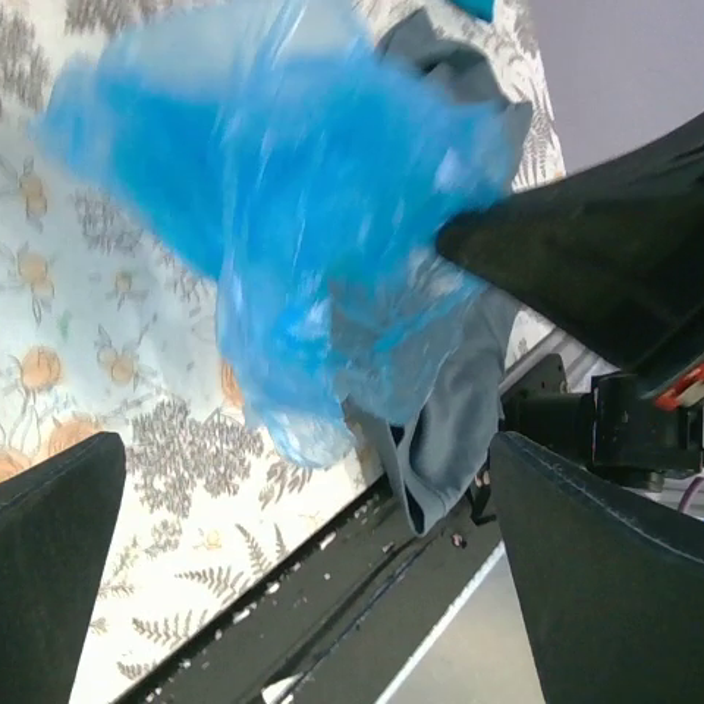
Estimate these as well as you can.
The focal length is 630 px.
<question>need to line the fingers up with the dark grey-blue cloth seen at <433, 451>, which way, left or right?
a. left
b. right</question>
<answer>b. right</answer>
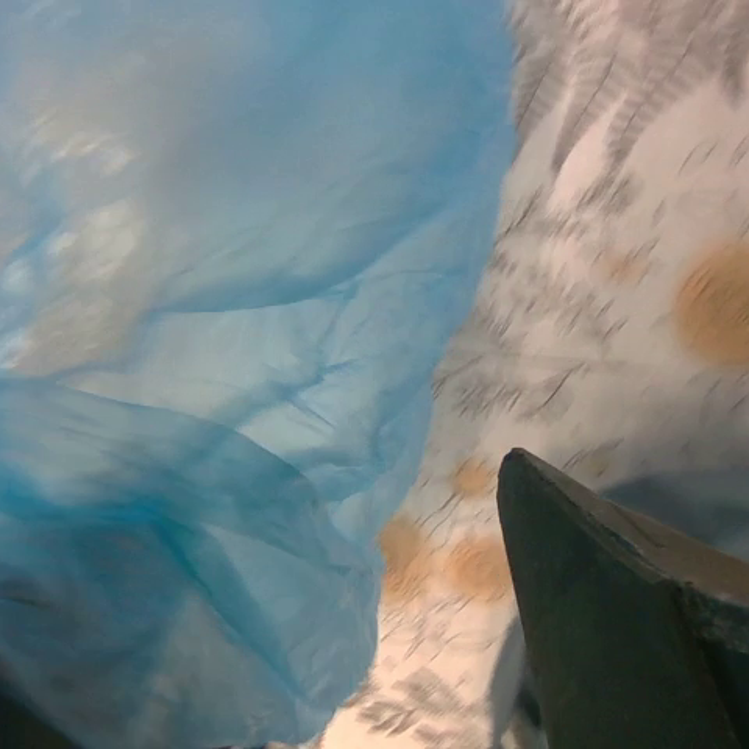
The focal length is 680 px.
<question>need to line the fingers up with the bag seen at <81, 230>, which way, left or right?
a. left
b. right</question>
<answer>a. left</answer>
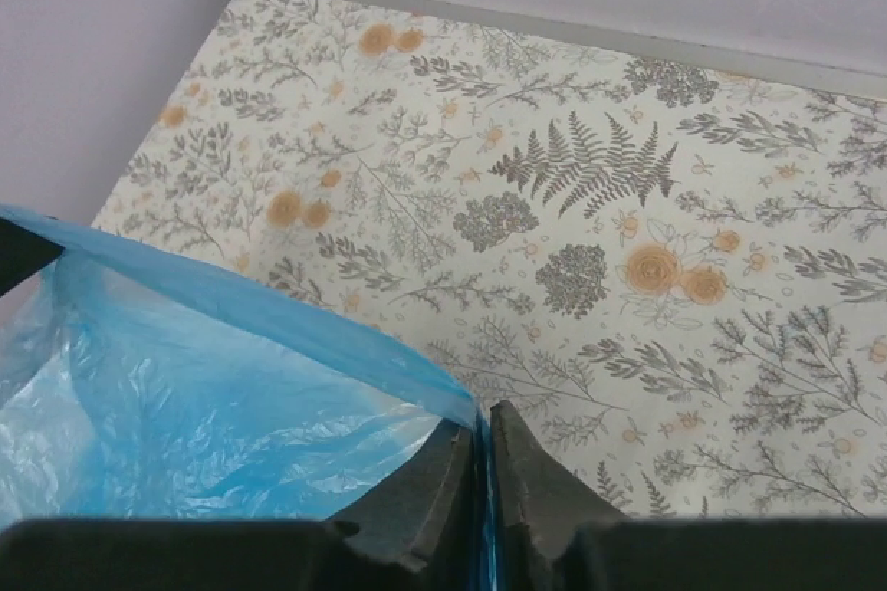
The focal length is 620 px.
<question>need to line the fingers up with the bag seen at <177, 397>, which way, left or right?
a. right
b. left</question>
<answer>b. left</answer>
